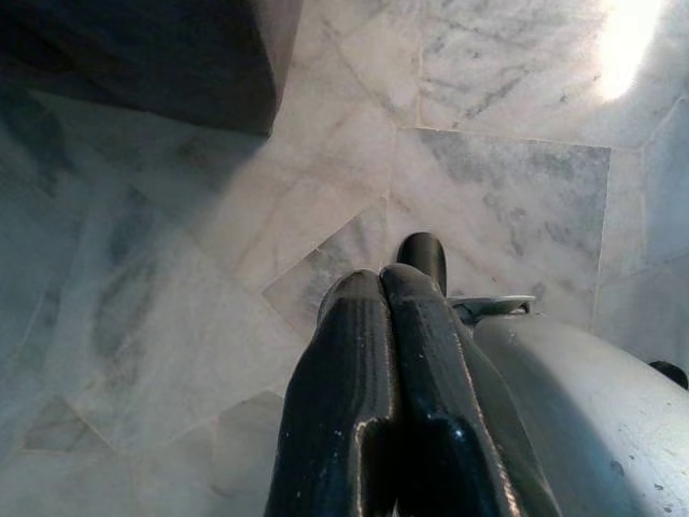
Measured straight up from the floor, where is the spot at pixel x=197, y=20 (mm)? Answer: 361
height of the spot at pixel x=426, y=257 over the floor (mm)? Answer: 26
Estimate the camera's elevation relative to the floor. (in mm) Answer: 645
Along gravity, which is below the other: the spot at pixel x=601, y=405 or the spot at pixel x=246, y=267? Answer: spot at pixel x=246, y=267
